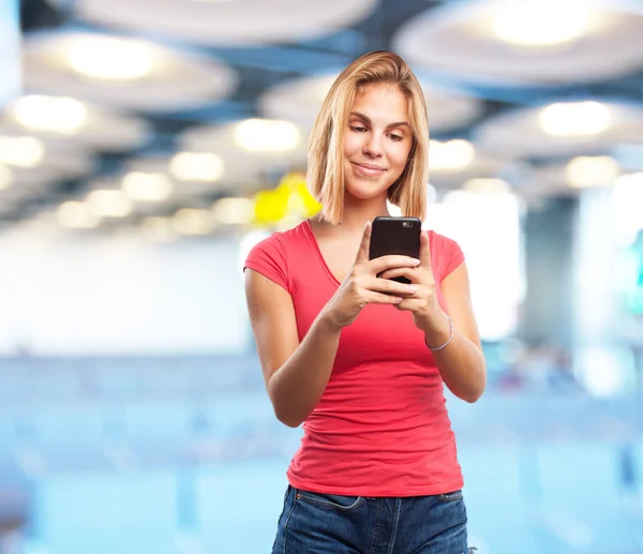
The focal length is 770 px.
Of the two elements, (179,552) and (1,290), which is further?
(1,290)

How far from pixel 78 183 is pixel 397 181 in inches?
687

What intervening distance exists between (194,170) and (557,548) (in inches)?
500

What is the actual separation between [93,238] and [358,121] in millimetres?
28704

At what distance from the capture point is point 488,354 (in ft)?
61.4

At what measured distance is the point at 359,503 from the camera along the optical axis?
119 cm

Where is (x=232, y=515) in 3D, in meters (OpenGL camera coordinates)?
(-0.36, -0.96, -3.09)

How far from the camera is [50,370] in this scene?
10828 mm

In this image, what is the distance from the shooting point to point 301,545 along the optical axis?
120 centimetres

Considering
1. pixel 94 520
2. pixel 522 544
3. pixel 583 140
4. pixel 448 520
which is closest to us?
pixel 448 520

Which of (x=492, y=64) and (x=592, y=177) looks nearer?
(x=492, y=64)

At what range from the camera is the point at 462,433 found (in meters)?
4.06

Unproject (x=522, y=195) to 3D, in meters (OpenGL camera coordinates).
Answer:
(5.00, 2.03, -19.19)

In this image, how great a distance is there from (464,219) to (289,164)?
8106mm

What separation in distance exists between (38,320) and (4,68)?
27.5 meters

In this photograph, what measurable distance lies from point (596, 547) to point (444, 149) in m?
9.50

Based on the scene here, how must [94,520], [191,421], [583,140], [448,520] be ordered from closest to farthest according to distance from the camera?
[448,520]
[94,520]
[191,421]
[583,140]

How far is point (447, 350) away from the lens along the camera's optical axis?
116 cm

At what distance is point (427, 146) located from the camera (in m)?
1.27

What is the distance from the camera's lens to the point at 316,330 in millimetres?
1088

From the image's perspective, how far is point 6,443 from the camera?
5.66 meters

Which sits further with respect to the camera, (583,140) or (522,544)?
(583,140)

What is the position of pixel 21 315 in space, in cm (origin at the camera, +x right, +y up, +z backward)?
(-1099, -142, -2830)
